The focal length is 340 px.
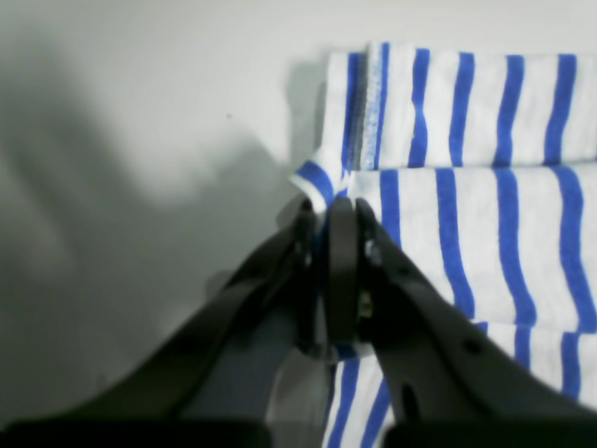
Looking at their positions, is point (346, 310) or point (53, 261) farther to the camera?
point (53, 261)

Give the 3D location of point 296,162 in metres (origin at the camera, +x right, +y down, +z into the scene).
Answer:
(-0.001, -0.028, 0.156)

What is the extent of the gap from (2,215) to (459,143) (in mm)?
266

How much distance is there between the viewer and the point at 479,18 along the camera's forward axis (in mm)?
127

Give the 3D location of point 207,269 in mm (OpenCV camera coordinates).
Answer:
(-45, 23, 175)

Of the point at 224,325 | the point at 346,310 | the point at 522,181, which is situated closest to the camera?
the point at 224,325

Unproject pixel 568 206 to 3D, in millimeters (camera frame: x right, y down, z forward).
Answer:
(107, -7, 123)

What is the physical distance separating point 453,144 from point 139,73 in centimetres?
16.1

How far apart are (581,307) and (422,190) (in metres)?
0.08

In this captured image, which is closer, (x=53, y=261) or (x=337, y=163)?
(x=337, y=163)

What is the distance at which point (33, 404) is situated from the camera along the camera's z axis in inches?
8.79

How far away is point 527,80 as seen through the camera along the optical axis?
0.404 ft

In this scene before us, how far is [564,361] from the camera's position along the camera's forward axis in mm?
121

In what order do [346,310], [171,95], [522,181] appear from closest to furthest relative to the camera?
[346,310]
[522,181]
[171,95]

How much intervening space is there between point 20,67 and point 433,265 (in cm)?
25.5

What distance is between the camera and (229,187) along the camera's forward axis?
169 mm

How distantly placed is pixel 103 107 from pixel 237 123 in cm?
8.2

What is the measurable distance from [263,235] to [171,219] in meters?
0.05

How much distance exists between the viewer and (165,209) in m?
0.18

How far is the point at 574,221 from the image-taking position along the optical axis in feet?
0.40

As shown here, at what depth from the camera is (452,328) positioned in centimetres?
6.3

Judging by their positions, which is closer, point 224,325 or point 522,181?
point 224,325

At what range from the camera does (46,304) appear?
0.22m
